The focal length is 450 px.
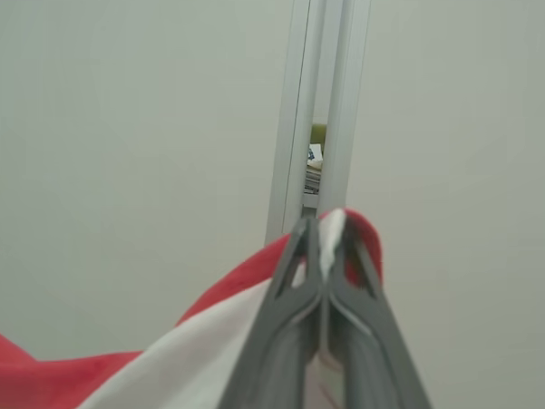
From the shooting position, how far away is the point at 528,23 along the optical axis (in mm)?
456

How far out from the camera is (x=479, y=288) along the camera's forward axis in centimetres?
46.4

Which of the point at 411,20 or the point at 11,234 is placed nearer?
the point at 411,20

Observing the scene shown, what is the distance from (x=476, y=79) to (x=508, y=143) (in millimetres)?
80

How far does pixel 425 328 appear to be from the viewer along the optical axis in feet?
1.567

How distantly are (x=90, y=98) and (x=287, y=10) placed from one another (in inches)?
10.33

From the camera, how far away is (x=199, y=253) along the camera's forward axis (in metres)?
0.539

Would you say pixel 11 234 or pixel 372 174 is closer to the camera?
pixel 372 174

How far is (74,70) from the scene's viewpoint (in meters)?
0.582

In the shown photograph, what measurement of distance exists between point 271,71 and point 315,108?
66 mm

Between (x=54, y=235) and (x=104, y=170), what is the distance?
4.08 inches

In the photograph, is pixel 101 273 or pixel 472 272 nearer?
pixel 472 272

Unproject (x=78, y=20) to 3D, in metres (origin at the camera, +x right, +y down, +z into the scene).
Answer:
(-0.237, -0.227, 0.581)

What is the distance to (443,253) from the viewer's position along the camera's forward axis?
475mm

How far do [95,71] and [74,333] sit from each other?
1.055ft

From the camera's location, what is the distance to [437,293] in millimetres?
475

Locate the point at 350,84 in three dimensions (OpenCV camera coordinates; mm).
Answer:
(90, -138, 506)

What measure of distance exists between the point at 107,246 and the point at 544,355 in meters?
0.517

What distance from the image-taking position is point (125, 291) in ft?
1.842

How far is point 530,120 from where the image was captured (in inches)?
17.84

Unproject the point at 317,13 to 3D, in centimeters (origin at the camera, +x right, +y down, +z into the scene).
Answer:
(5.3, -22.2, 51.4)
